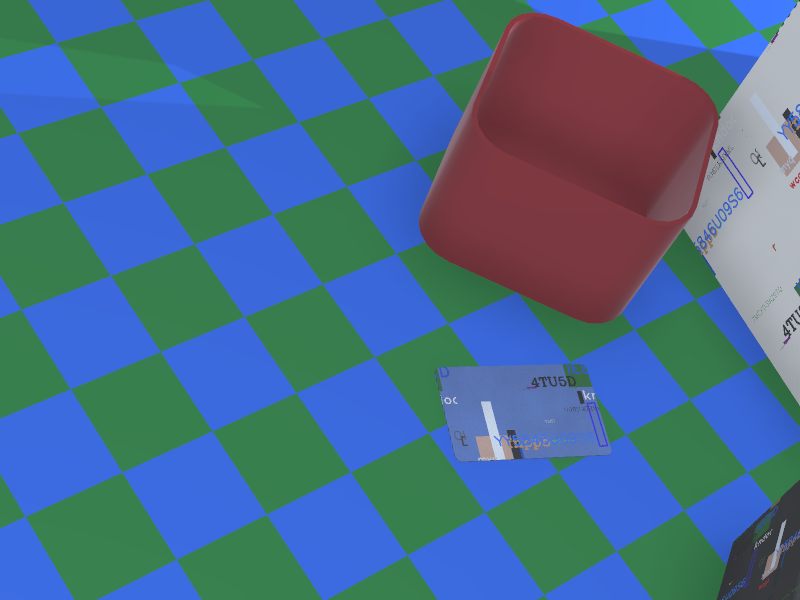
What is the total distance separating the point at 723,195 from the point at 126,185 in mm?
326

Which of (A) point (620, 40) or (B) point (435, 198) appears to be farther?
(A) point (620, 40)

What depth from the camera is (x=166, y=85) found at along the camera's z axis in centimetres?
83.1

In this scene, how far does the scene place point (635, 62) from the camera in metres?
0.821

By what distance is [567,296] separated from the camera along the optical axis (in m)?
0.811

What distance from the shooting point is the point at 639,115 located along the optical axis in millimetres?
848

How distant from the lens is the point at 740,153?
828 millimetres

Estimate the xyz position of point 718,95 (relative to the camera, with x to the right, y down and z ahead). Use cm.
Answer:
(20.0, -12.8, 95.9)

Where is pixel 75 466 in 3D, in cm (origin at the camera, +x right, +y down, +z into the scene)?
(-14.6, 7.5, 68.9)

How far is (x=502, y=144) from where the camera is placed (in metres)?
0.876

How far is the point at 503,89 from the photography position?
0.861 metres

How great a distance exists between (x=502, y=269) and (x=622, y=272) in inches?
2.56

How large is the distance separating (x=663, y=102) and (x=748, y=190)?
6.6cm

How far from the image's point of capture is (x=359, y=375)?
762mm

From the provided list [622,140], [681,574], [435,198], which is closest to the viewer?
[681,574]

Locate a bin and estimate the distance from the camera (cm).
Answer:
[583,140], 87.4 cm

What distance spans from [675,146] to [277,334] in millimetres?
252

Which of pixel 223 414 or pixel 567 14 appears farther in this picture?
pixel 567 14
